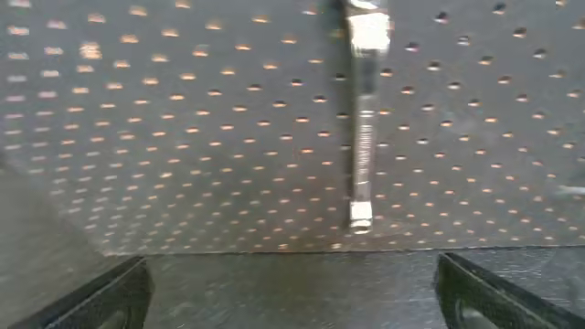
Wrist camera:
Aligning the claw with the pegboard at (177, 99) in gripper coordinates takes 8 centimetres to the left and 3 centimetres up.
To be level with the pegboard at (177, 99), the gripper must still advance 11 centimetres.
